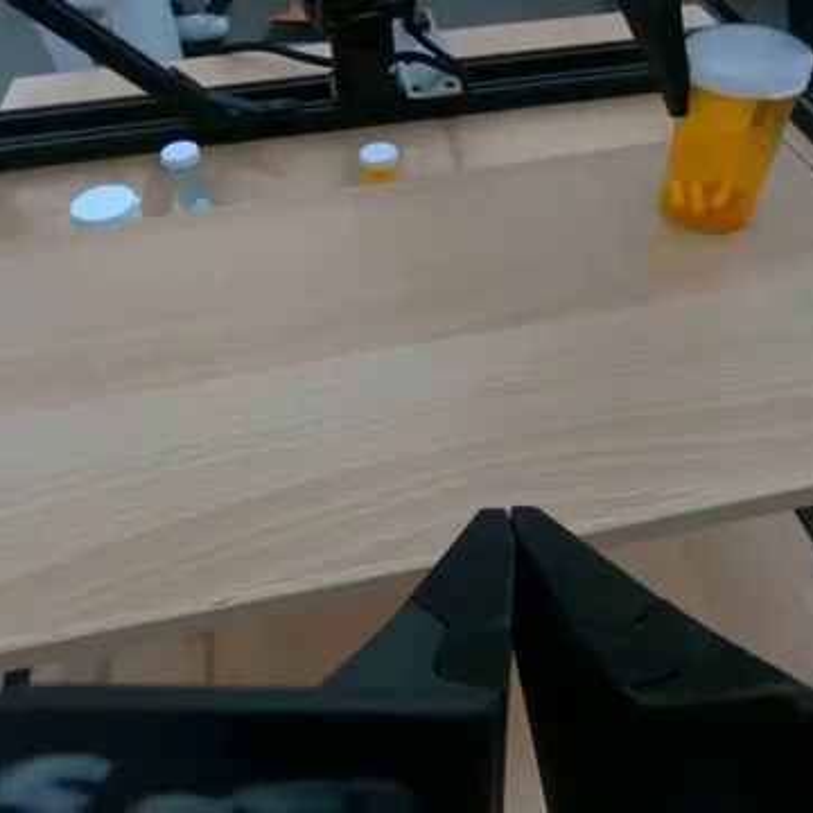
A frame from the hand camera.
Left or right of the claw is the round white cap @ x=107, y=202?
Left.
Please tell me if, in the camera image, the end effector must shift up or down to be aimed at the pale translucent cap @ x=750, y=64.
Up.
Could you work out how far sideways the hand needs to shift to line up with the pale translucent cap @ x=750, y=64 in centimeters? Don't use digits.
Right ten centimetres.
